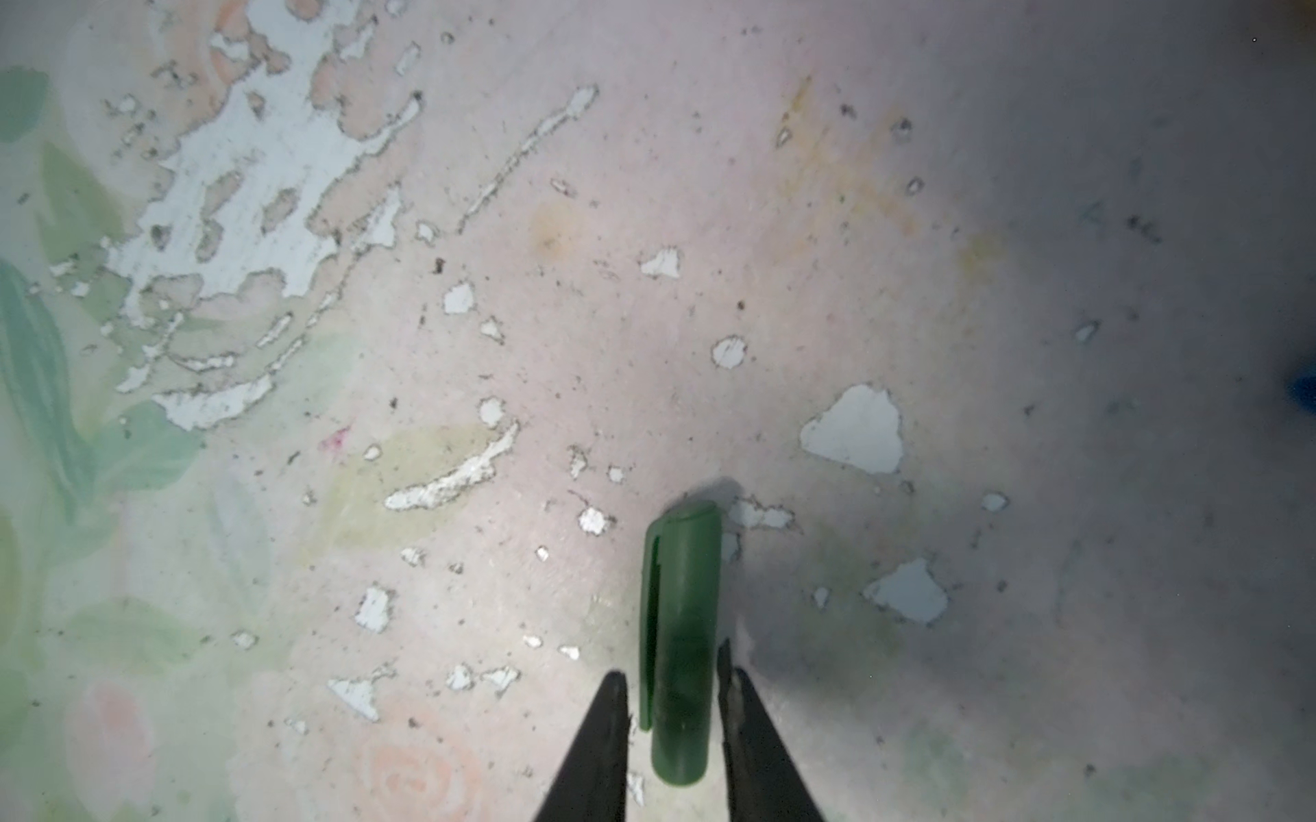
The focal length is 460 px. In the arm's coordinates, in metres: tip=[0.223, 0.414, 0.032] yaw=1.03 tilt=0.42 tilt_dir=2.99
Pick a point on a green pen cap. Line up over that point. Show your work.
Green pen cap: pixel (680, 641)
Where the gripper would land: (669, 676)
Error right in the image ≈ 0.003 m
Error up in the image ≈ 0.008 m
Image right, in the arm's axes = (cos(yaw), sin(yaw)) = (cos(1.03), sin(1.03)) = (0.515, 0.857)
Image up, in the arm's axes = (-sin(yaw), cos(yaw)) = (-0.857, 0.515)
Move = error right × image right + error up × image up = 0.003 × (0.515, 0.857) + 0.008 × (-0.857, 0.515) = (-0.005, 0.007) m
Goal = tip + move = (0.223, 0.414) + (-0.005, 0.007) = (0.218, 0.421) m
Length of the move = √((-0.005)² + 0.007²) = 0.009 m
Already lined up (within 0.02 m)? 0.009 < 0.02, so yes
